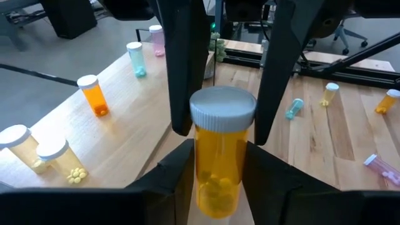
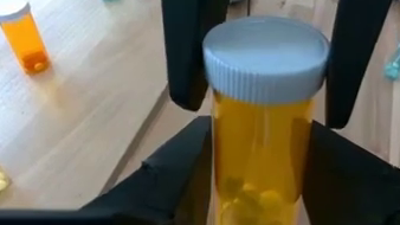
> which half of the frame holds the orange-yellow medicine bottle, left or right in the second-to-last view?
left
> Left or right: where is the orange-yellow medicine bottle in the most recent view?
left
